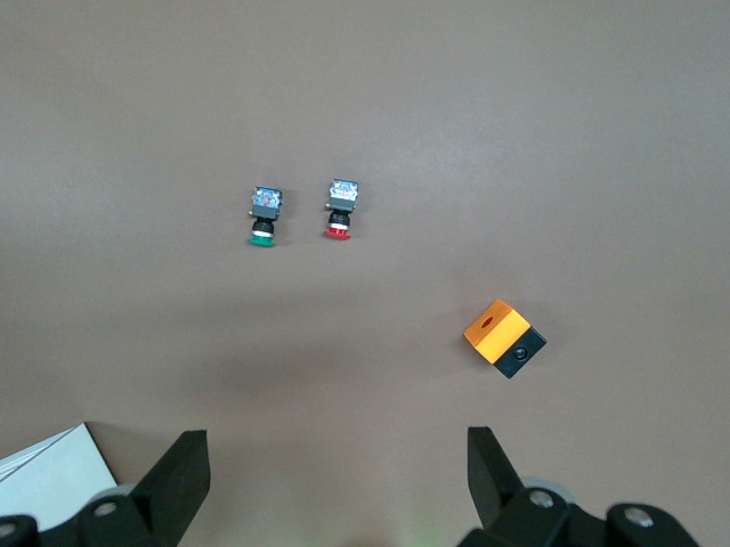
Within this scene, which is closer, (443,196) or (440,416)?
(443,196)

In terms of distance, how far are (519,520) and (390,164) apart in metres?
0.560

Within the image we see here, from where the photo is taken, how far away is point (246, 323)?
0.647 m

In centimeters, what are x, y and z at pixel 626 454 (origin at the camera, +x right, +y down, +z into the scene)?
(40.1, 27.7, 67.6)

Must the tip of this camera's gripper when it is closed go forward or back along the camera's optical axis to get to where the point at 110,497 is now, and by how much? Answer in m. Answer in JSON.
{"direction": "back", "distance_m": 0.047}

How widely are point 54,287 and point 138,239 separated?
147 mm

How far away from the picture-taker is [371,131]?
24.06 inches

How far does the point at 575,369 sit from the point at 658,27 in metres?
0.488

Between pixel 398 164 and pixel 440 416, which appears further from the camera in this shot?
pixel 440 416

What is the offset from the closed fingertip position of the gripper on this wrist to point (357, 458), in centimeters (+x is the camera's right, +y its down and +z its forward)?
(-0.5, 22.3, 51.3)

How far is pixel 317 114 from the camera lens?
60.8cm

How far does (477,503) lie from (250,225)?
54.6 cm

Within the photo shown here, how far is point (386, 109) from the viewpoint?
1.991 ft

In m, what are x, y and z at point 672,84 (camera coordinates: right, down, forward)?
(0.419, -0.262, 0.602)

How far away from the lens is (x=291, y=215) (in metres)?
0.627

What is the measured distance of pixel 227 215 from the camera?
2.055ft

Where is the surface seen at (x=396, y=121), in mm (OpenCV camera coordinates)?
(40, -213, 609)

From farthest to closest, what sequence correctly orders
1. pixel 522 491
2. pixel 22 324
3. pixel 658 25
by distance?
1. pixel 22 324
2. pixel 658 25
3. pixel 522 491

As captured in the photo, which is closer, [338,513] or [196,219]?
[196,219]

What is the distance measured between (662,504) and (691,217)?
44.9 centimetres

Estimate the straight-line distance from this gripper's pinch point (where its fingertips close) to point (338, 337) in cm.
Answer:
48.9

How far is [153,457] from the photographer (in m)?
0.674

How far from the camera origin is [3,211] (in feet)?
2.050

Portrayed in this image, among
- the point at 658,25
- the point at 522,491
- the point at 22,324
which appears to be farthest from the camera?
the point at 22,324

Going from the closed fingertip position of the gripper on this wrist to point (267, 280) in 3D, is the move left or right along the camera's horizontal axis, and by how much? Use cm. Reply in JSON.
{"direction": "left", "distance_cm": 13.4}

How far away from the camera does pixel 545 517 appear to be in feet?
0.318

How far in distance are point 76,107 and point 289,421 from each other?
1.769 ft
